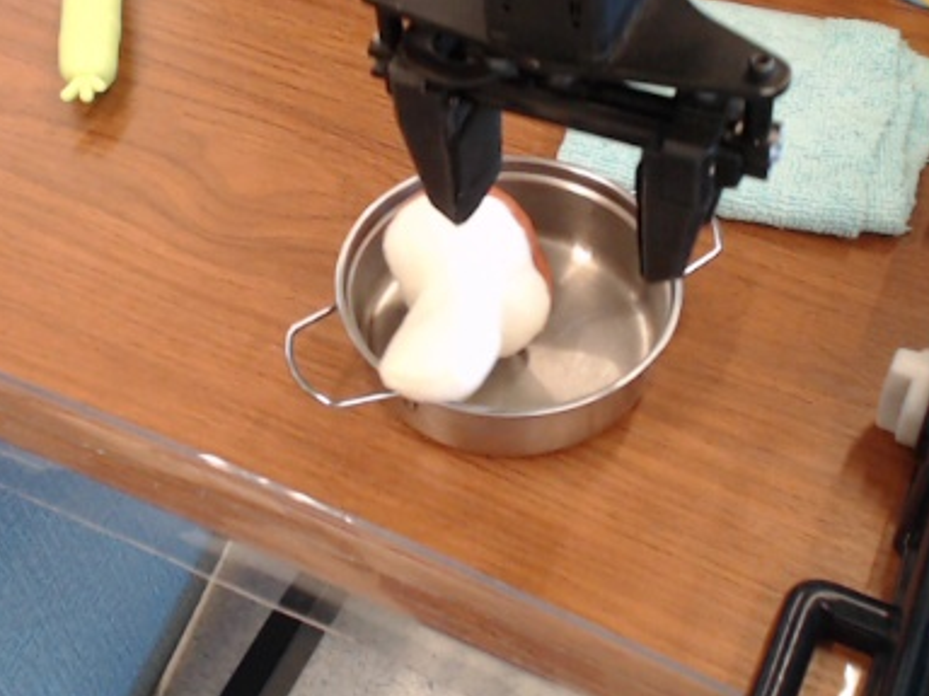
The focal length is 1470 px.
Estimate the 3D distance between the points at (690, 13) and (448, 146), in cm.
6.7
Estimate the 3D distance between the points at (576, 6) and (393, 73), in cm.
5.7
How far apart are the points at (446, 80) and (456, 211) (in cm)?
4.2
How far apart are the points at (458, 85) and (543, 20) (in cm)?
4.2
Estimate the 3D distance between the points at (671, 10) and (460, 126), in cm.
6.1
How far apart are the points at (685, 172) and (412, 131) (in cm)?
7.1
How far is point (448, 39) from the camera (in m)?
0.35
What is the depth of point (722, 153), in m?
0.33
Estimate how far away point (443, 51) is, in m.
0.35
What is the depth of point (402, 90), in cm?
34.8
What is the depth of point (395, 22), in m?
0.35
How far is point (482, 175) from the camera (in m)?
0.38
